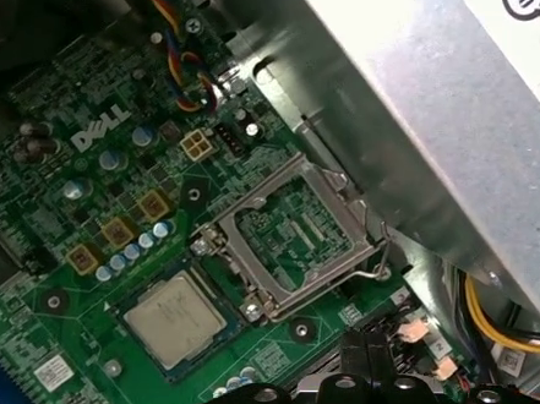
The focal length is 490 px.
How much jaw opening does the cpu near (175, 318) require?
3.4 cm

